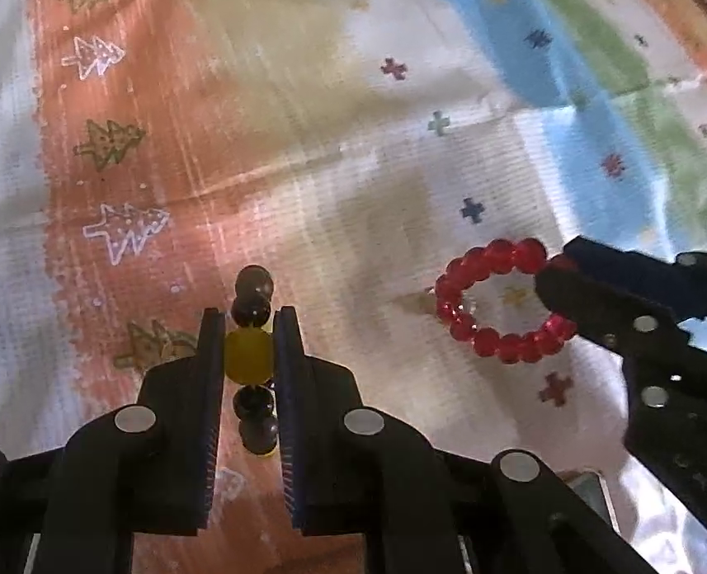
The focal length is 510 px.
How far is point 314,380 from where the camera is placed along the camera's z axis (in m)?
0.094

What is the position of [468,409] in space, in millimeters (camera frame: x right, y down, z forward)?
(62, 65, 258)

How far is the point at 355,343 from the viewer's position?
254mm

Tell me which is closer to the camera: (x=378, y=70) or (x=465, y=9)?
(x=378, y=70)

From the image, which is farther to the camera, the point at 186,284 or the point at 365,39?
the point at 365,39

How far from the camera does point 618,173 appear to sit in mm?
338

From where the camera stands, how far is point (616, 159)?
1.121ft

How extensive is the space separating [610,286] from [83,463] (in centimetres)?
15.0

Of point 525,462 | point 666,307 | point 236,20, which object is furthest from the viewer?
point 236,20

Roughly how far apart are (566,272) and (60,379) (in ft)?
0.703

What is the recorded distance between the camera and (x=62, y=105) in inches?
9.89

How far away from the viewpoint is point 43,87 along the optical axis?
250mm

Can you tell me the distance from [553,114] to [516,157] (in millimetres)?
65

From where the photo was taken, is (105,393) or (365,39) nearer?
(105,393)

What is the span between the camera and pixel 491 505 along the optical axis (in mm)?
71

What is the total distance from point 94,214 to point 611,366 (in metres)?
0.304

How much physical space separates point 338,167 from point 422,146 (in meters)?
0.058

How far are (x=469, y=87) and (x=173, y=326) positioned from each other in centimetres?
24.5

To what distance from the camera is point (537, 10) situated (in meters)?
0.379

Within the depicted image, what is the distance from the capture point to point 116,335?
0.222 metres

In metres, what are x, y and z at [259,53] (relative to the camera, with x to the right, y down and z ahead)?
(-0.057, -0.149, 0.295)

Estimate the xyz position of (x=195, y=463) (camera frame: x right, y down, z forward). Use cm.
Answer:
(-2.3, 2.8, 7.3)

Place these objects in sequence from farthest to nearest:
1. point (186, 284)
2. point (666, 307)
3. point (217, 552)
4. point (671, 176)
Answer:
1. point (671, 176)
2. point (186, 284)
3. point (217, 552)
4. point (666, 307)
